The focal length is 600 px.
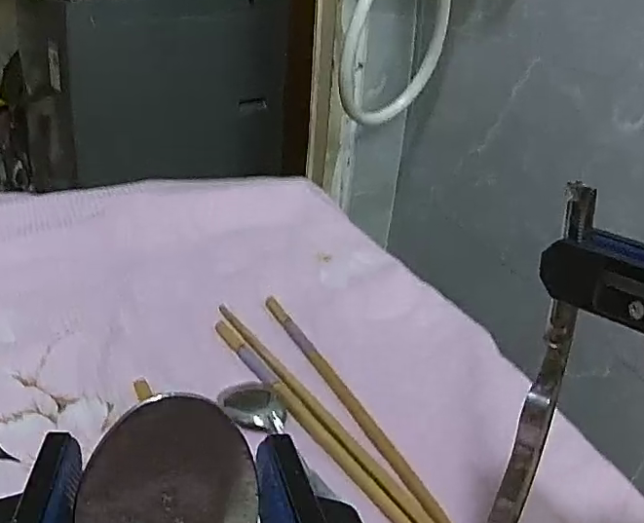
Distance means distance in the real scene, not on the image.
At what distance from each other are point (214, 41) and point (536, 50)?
2.211 ft

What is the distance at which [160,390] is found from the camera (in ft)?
1.06

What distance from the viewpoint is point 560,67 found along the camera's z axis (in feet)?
2.27

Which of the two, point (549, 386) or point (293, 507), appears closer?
point (293, 507)

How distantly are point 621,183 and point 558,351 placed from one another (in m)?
0.56

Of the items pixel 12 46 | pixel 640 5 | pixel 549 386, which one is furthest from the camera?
pixel 12 46

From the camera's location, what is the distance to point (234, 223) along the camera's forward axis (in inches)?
19.59

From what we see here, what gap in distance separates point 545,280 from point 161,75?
1.07m

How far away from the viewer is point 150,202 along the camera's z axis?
49.4 cm

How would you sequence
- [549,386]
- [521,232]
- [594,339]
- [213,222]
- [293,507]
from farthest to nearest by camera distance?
[521,232], [594,339], [213,222], [549,386], [293,507]

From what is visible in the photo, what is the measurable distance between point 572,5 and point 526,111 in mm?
162

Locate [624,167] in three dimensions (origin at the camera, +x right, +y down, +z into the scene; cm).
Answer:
(36.6, -11.3, 64.6)

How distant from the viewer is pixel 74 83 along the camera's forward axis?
3.318ft

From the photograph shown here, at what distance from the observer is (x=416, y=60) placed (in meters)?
0.92

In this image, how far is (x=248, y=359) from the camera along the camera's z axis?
354 millimetres

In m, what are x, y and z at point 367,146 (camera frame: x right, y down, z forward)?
(0.080, -0.187, 0.978)

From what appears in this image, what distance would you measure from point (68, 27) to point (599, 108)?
2.872 ft

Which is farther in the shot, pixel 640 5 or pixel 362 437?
pixel 640 5

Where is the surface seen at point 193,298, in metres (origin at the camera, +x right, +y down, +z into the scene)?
(-0.088, 0.025, 0.403)

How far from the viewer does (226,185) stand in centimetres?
54.8

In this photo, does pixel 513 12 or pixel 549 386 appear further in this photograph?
pixel 513 12

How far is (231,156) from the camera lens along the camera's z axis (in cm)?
128.6

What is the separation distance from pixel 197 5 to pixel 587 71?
76.0cm
